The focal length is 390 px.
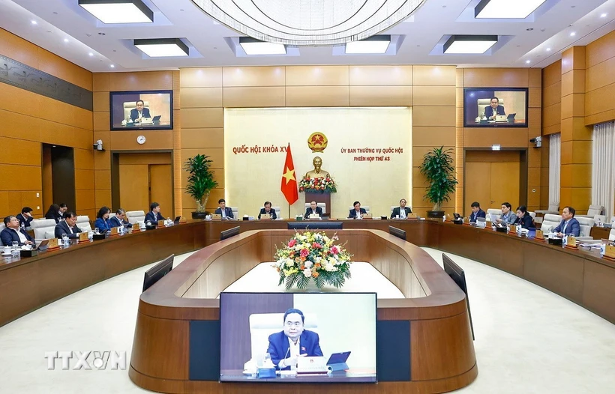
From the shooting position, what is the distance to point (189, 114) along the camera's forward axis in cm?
1040

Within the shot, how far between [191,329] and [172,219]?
910 centimetres

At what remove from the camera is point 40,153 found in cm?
880

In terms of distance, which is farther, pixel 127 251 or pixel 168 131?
pixel 168 131

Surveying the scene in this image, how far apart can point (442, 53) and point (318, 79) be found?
10.3 feet

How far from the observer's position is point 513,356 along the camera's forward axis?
2.97 meters

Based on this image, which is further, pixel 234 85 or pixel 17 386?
pixel 234 85

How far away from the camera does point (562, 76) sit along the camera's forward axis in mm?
9219

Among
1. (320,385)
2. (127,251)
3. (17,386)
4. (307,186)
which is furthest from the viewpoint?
(307,186)

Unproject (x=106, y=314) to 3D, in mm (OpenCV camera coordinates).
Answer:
(-2135, 1244, 4082)

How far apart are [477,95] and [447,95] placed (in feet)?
2.96

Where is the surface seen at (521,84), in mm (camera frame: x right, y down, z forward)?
(5800, -3057, 10430)

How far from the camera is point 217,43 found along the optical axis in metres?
8.05

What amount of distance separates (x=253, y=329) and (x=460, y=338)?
1231 millimetres

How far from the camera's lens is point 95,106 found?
1066cm

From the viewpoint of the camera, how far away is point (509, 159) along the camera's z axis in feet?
35.8

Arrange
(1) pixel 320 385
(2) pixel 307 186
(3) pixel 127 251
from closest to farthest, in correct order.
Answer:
1. (1) pixel 320 385
2. (3) pixel 127 251
3. (2) pixel 307 186

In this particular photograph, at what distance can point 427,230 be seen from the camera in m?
8.29

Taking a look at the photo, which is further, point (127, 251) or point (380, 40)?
point (380, 40)

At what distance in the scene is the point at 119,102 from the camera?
1066 cm

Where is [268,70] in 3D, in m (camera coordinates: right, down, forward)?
(-1.03, -3.37, 10.27)

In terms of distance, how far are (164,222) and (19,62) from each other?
482cm

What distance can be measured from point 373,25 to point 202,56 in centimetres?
634
